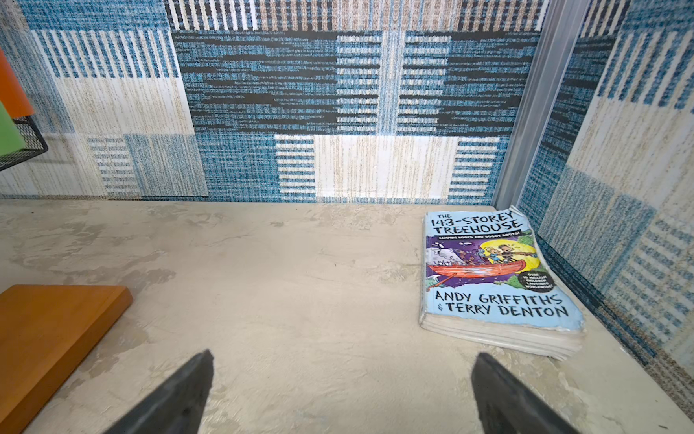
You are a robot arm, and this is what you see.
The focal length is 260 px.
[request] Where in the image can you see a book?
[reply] <492, 274>
